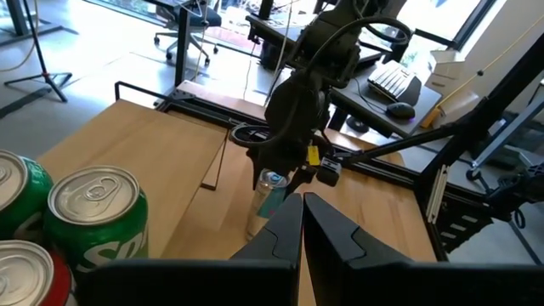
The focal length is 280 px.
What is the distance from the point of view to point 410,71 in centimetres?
135.0

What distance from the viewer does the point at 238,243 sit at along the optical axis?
0.499m

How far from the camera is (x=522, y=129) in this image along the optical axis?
8.373ft

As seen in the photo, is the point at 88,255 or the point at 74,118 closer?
the point at 88,255

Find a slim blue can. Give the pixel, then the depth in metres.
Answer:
(269,197), 0.421 metres

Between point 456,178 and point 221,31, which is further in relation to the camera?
point 221,31

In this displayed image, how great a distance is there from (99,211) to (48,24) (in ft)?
11.210

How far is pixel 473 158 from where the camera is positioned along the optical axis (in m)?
2.896

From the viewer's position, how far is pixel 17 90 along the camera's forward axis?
1.839 meters

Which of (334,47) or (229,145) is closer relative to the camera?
(334,47)

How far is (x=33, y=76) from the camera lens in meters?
1.930

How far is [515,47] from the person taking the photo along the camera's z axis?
263.8 centimetres

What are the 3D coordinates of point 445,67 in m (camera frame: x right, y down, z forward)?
(1.882, -0.969, 2.993)

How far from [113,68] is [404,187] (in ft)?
8.295

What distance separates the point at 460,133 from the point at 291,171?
19.56 inches

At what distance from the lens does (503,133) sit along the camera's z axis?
2.564 m

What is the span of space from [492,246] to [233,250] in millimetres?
2347

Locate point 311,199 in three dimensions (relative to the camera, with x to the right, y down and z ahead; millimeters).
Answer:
(13, 15, 96)
